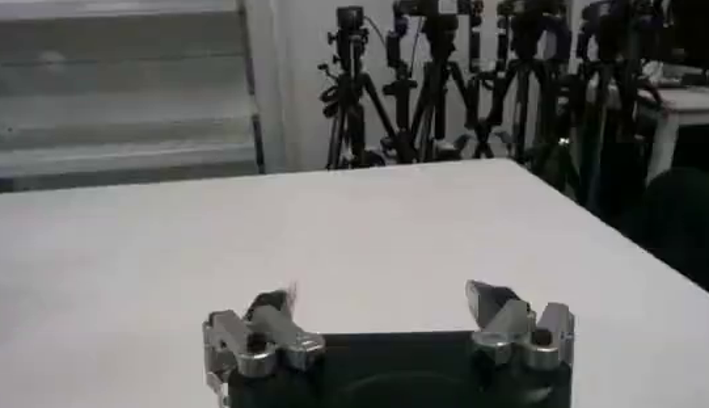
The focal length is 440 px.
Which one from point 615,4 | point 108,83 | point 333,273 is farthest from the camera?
point 108,83

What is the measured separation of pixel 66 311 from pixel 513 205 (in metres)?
0.483

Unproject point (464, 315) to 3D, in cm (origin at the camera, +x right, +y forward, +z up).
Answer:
(8.8, 34.1, -8.8)

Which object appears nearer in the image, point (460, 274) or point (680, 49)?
point (460, 274)

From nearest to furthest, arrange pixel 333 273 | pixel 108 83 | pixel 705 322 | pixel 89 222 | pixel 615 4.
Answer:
pixel 705 322 < pixel 333 273 < pixel 89 222 < pixel 615 4 < pixel 108 83

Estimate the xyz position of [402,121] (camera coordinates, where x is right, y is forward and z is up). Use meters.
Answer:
(0.143, 1.262, 0.240)

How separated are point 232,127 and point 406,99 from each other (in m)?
0.531

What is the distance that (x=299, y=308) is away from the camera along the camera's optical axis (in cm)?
36.4

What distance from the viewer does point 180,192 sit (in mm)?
644

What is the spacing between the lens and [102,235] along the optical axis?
0.523m

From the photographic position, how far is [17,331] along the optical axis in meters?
0.358

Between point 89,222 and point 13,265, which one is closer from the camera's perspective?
point 13,265

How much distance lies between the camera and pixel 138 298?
1.287ft

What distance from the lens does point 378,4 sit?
156.2 centimetres

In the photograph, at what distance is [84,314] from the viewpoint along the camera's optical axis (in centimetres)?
37.6

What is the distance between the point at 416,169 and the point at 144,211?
39.5cm

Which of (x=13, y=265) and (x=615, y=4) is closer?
(x=13, y=265)

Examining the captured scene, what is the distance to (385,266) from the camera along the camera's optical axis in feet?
1.367

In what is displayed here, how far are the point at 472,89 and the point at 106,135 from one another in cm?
110.7

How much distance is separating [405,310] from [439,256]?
95 millimetres

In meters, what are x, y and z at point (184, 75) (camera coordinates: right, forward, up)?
(-0.545, 1.414, 0.411)

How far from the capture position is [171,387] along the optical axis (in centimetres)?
29.1

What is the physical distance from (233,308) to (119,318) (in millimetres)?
93
